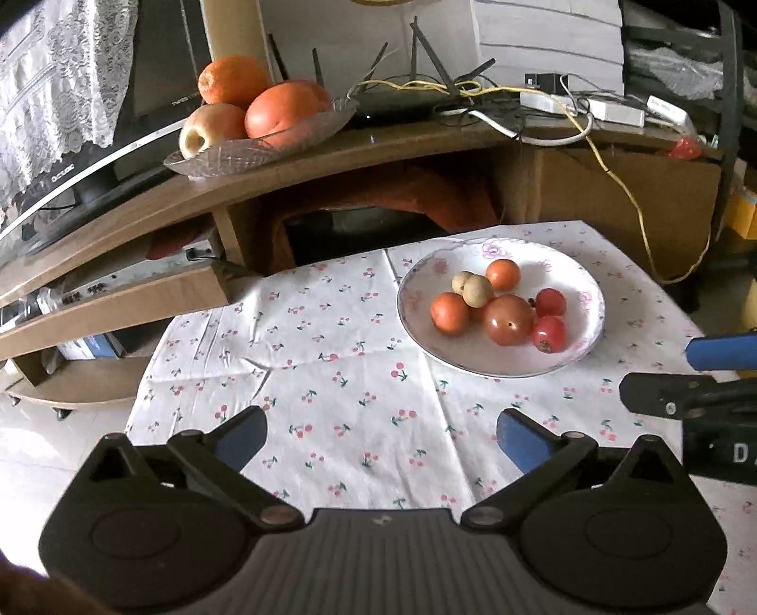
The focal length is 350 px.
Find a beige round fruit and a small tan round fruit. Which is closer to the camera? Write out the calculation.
Beige round fruit: at (216, 122), depth ≈ 29.8 cm
Small tan round fruit: at (477, 291), depth ≈ 27.0 cm
Comparison: 27.0 < 29.8
Closer: small tan round fruit
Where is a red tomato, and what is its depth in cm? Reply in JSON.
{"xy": [550, 336], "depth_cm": 24.5}
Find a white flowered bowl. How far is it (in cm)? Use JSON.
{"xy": [545, 267], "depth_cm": 32.2}
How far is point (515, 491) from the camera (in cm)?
6.6
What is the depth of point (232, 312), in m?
0.384
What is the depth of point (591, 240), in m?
0.380
